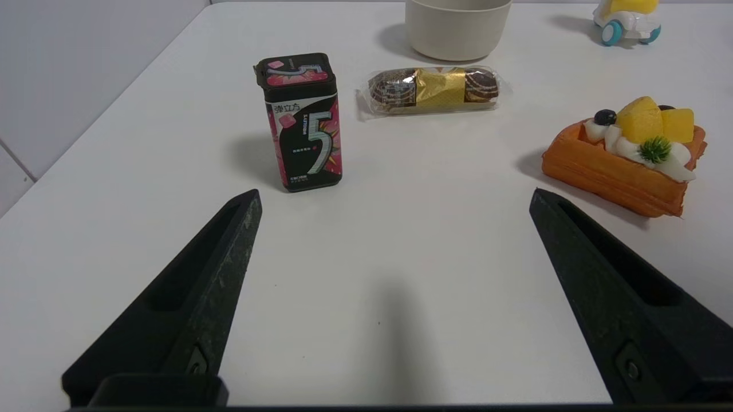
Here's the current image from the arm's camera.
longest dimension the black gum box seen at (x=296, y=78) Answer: 0.084 meters
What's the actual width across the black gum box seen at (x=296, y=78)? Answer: 0.040 meters
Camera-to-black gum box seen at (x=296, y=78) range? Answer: 0.206 meters
